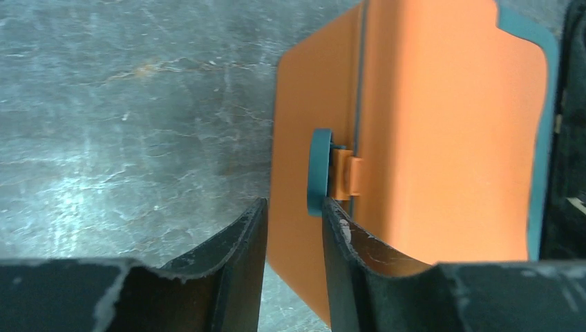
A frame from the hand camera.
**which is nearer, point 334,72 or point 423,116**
point 423,116

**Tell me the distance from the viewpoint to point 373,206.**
14.7 cm

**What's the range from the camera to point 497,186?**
17.8 cm

